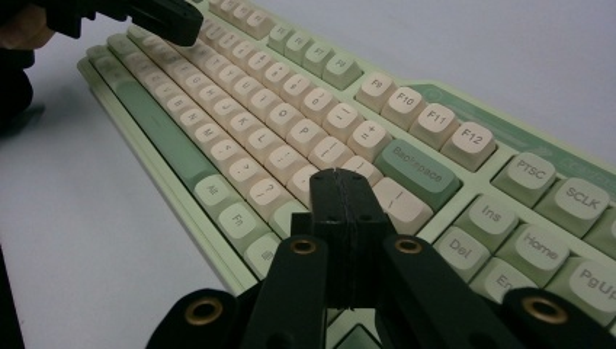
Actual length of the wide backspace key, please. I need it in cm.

3.6 centimetres.

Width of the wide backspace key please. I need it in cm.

1.8 centimetres.

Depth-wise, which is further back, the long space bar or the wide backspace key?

The long space bar.

